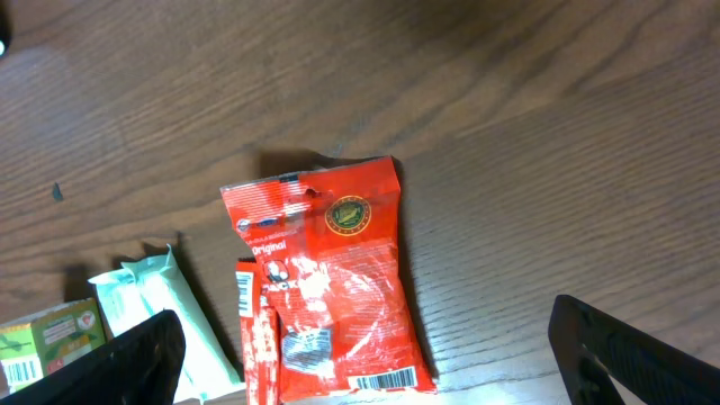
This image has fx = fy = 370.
Is 'go right' good advice for getting the gripper to the red pouch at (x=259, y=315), judging by the camera view?
A. yes
B. no
B

The gripper is over the green packet at (x=48, y=338) and must go to the red pouch. Which way across the image should it move, right or left?
A. left
B. right
B

Would nudging the camera rightward bring the green packet at (x=48, y=338) closer to the middle of the view?
A. yes
B. no
B

